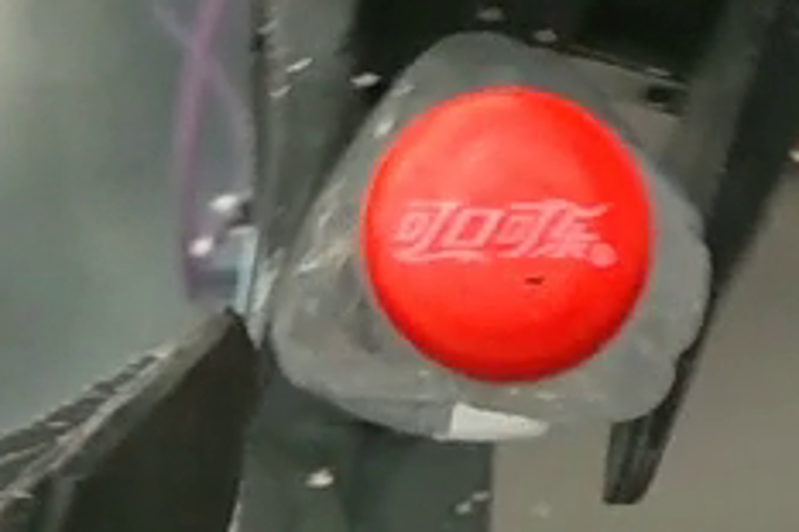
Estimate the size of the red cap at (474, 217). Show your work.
Real span ≈ 2.9 cm
Endpoints: (376, 168), (636, 298)
Span in pixels = √((636 - 376)² + (298 - 168)²) = 291 px
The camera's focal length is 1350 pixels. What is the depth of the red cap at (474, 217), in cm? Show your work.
Distance = focal length × real span / span in pixels = 1350 × 2.9 / 291 = 13.5 cm
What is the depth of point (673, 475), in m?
0.62
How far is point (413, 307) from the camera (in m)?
0.13
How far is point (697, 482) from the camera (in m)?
0.62
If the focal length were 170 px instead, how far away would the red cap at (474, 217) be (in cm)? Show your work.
Distance = focal length × real span / span in pixels = 170 × 2.9 / 291 = 1.7 cm
